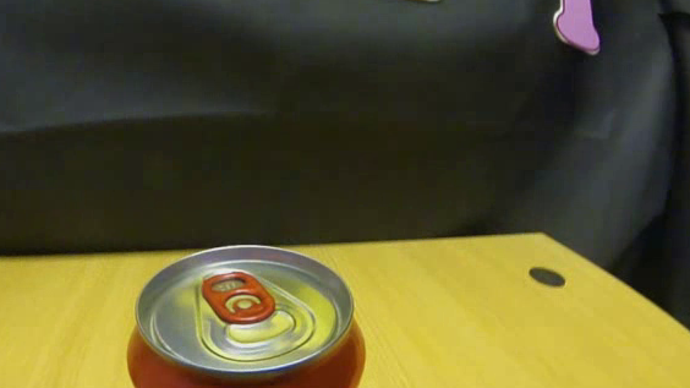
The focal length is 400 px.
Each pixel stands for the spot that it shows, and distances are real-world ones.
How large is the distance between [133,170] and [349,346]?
1.099 ft

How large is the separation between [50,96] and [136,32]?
0.106m

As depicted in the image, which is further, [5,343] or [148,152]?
[148,152]

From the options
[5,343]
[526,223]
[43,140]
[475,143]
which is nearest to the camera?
[5,343]

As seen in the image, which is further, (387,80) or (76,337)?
(387,80)

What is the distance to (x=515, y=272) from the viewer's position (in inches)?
17.79

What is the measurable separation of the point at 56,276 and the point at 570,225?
0.775 metres

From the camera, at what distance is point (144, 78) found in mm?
313

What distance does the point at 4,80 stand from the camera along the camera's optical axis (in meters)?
0.256

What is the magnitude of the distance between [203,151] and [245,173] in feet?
0.168

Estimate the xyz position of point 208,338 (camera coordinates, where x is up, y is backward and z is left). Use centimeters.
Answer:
(-3.8, -8.1, 3.1)

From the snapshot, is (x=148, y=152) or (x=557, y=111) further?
(x=557, y=111)

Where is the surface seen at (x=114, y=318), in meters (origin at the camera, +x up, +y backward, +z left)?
(-0.119, -0.275, 0.195)

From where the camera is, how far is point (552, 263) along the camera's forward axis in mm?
489

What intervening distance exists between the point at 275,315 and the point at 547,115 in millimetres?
556

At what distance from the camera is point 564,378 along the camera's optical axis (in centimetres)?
26.3

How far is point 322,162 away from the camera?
41.5 cm

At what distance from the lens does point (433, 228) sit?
1.690 feet

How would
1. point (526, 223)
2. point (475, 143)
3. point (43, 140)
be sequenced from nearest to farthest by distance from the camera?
point (43, 140) < point (475, 143) < point (526, 223)

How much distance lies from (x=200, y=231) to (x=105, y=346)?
193mm

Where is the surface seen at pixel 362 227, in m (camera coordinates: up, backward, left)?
(-0.045, -0.475, -0.022)

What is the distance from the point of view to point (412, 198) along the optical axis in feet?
1.565

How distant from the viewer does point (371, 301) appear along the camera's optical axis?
360 millimetres
